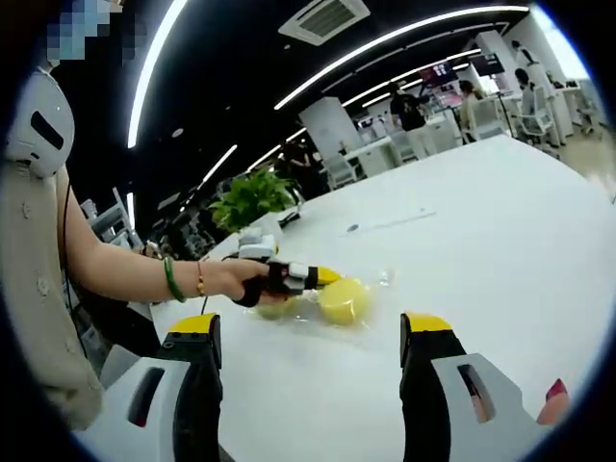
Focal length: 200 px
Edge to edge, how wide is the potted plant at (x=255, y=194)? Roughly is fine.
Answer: 18 centimetres
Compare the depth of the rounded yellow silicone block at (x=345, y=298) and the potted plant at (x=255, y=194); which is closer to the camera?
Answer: the rounded yellow silicone block
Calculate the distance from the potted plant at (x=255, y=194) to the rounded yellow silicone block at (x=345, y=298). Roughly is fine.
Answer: 65 centimetres
